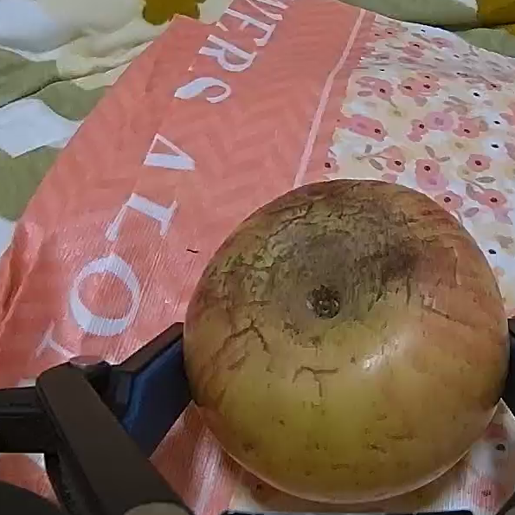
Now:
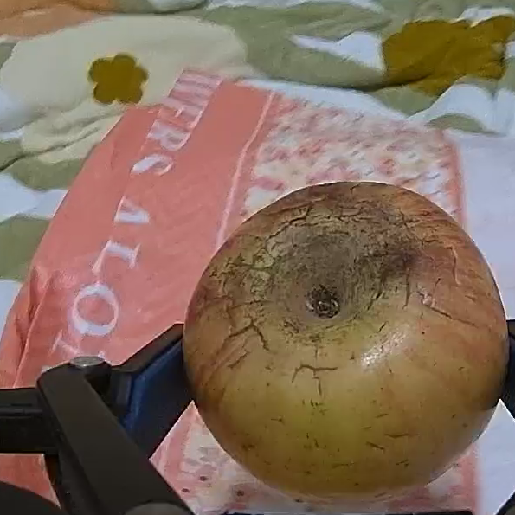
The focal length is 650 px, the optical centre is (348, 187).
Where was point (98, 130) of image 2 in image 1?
[141, 53]
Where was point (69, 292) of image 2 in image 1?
[70, 264]
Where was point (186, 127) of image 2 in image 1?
[252, 45]
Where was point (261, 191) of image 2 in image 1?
[354, 136]
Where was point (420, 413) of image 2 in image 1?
moved
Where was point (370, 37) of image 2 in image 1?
out of view
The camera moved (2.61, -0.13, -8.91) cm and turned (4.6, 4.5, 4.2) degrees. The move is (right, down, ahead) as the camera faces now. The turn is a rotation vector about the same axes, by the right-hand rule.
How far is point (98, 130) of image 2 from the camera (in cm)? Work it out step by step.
Match in image 1: (141, 53)
Lens distortion: too large to triangulate
Depth by eye ≈ 64.4 cm
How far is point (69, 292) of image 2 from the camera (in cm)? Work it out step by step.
Match in image 1: (70, 264)
Lens distortion: too large to triangulate
Depth by eye ≈ 25.7 cm
